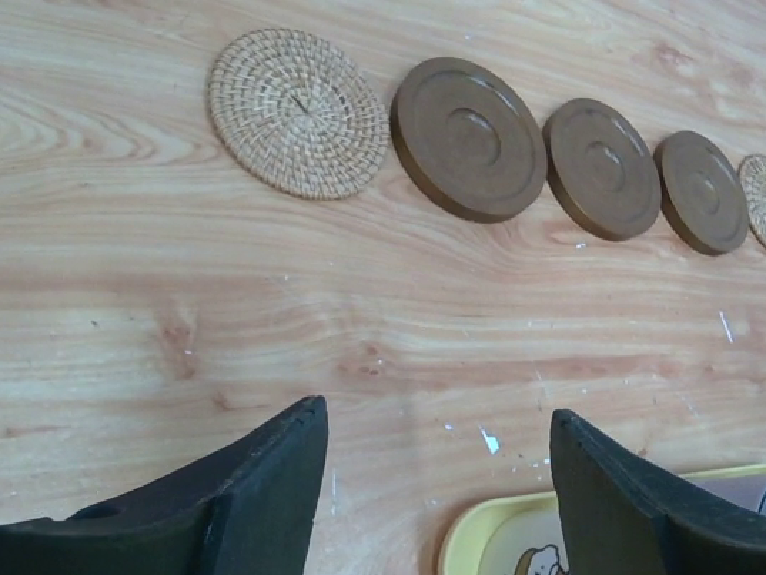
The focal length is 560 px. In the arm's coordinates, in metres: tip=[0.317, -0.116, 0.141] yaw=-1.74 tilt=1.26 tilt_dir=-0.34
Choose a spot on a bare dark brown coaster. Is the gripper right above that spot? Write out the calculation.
Bare dark brown coaster: pixel (705, 206)
Going straight down, the gripper lands at: (306, 468)
Offset right in the image ≈ 0.306 m
Offset up in the image ≈ 0.238 m
Image right, in the arm's axes = (cos(yaw), sin(yaw)) = (cos(-1.74), sin(-1.74)) = (-0.168, -0.986)
Image up, in the arm's axes = (-sin(yaw), cos(yaw)) = (0.986, -0.168)
Move = offset right × image right + offset up × image up = 0.306 × (-0.168, -0.986) + 0.238 × (0.986, -0.168) = (0.183, -0.342) m
Target = tip + move = (0.317, -0.116) + (0.183, -0.342) = (0.500, -0.458) m
Distance to move = √(0.183² + (-0.342)²) = 0.388 m
Lined up (within 0.02 m)? 0.388 ≥ 0.02, so no
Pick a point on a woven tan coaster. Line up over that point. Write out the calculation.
Woven tan coaster: pixel (295, 110)
Going straight down, the gripper lands at: (306, 468)
Offset right in the image ≈ -0.029 m
Offset up in the image ≈ 0.183 m
Image right, in the arm's axes = (cos(yaw), sin(yaw)) = (cos(-1.74), sin(-1.74)) = (-0.168, -0.986)
Image up, in the arm's axes = (-sin(yaw), cos(yaw)) = (0.986, -0.168)
Move = offset right × image right + offset up × image up = -0.029 × (-0.168, -0.986) + 0.183 × (0.986, -0.168) = (0.185, -0.002) m
Target = tip + move = (0.317, -0.116) + (0.185, -0.002) = (0.502, -0.118) m
Distance to move = √(0.185² + (-0.002)²) = 0.185 m
Lined up already (within 0.02 m)? 0.185 ≥ 0.02, so no
